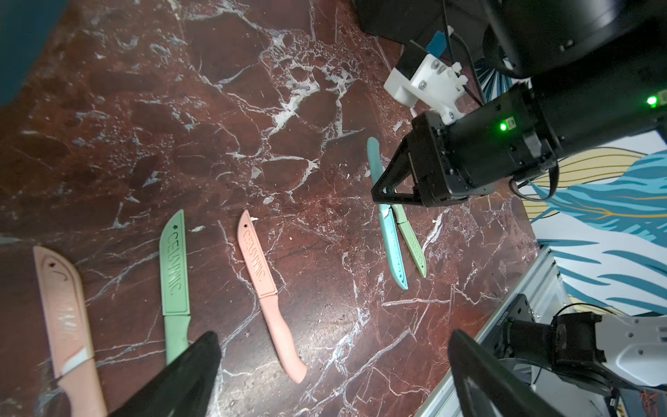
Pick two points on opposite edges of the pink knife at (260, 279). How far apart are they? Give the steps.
Physical size ≈ 16.3 cm
Edges: (239, 221), (300, 382)
Apparent size = sqrt((300 - 239)^2 + (382 - 221)^2) = 172 px
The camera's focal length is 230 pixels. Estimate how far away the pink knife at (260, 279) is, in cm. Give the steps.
Depth = focal length * physical size / apparent size = 230 * 16.3 / 172 = 21.8 cm
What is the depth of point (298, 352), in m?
0.248
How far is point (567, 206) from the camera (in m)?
0.563
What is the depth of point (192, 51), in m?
0.251
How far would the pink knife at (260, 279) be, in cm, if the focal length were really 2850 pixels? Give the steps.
Depth = focal length * physical size / apparent size = 2850 * 16.3 / 172 = 270.1 cm
